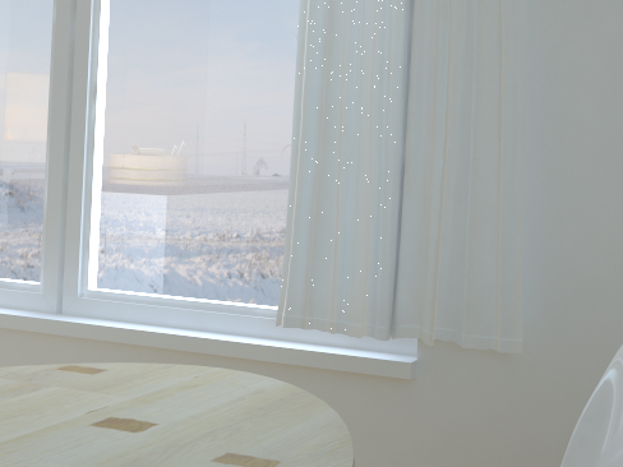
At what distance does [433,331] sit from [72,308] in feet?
4.67

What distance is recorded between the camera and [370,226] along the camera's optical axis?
3.32 metres

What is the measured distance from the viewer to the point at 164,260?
3908 millimetres

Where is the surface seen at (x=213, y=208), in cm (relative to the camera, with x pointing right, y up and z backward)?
(-33, 9, -381)

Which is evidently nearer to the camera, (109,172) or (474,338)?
(474,338)

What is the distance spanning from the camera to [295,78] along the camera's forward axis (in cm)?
352

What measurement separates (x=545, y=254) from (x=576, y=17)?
0.68 metres

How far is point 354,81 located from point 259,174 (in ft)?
1.78

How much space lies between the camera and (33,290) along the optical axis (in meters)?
4.14

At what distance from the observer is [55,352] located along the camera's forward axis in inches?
158

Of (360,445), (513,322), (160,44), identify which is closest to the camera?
(513,322)

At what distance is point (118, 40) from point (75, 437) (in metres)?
2.41

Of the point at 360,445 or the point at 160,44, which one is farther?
the point at 160,44

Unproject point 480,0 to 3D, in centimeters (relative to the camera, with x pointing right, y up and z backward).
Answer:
(49, 67, -321)

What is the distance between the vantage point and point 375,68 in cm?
330

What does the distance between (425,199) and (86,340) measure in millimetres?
1354

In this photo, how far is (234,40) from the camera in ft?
12.3

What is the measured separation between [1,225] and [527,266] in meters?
2.00

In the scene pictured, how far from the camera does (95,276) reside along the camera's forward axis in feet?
13.2

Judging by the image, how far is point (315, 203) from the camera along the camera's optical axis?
3.42 metres

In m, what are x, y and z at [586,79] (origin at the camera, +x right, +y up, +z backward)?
(0.78, 0.43, -3.15)

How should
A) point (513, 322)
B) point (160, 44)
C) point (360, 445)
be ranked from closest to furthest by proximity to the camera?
point (513, 322), point (360, 445), point (160, 44)
